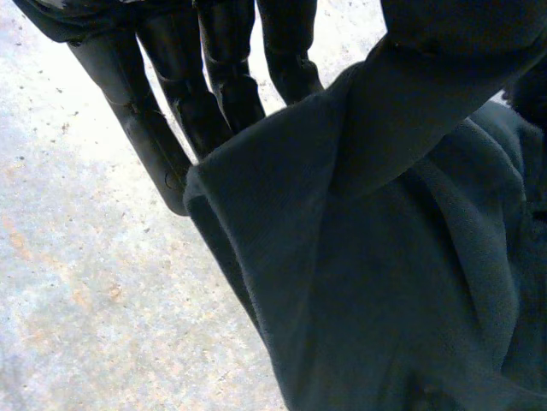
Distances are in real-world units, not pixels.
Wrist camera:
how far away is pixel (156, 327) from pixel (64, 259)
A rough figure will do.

23 cm

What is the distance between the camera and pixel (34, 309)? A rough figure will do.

63 cm

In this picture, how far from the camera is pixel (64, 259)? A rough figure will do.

66 cm

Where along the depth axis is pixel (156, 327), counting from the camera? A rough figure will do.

68 cm

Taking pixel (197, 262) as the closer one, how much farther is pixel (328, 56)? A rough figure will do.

23 cm

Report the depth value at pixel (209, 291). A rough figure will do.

73 cm

